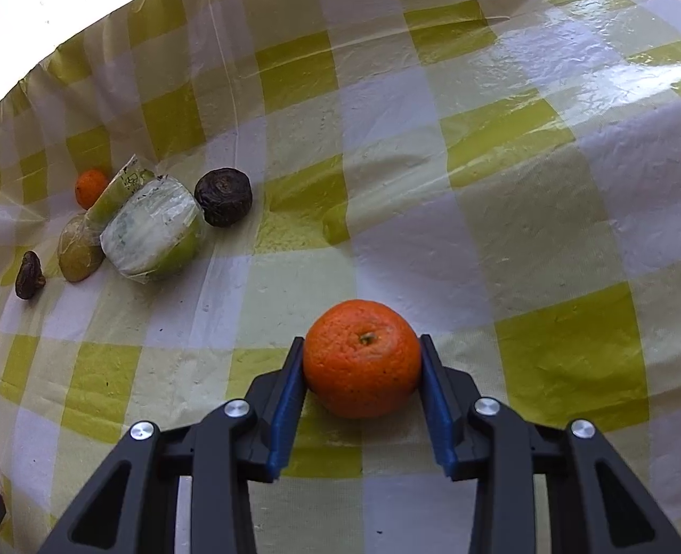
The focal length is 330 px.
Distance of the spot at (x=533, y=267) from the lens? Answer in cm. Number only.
10.8
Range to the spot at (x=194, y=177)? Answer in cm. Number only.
22.5
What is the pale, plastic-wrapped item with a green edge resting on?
It is resting on a checkered tablecloth.
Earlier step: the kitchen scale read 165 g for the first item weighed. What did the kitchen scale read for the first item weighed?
The kitchen scale read 165 g.
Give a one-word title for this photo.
Grasping
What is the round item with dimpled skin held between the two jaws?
A mandarin orange
